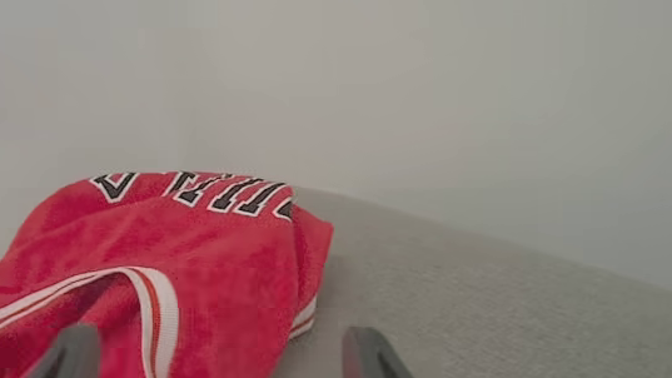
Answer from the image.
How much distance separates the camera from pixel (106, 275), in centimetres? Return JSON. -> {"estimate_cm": 27.9}
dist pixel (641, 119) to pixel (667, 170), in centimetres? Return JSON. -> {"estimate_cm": 4.1}
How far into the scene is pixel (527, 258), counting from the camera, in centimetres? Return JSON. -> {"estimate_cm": 38.4}
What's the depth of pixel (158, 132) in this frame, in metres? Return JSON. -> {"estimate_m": 1.001}
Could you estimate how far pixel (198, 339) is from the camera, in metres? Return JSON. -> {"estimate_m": 0.254}
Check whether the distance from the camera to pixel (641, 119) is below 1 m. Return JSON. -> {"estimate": true}
